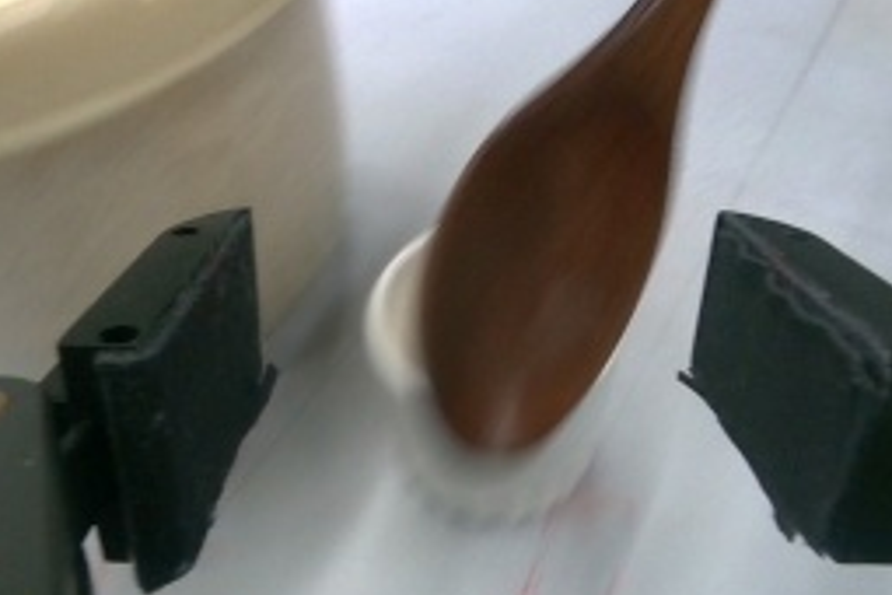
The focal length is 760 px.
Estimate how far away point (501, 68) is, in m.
0.361
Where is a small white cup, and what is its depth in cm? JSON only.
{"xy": [487, 484], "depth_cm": 20.3}
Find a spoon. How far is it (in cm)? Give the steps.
Pixel: (547, 239)
Endpoints: (492, 139), (666, 202)
Size in pixels = sqrt((666 - 492)^2 + (202 - 139)^2) = 185 px
Actual size ≈ 3.8 cm
Distance = focal length * actual size / size in pixels = 760 * 3.8 / 185 = 15.6 cm
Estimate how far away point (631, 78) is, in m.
0.136
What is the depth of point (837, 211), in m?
0.296
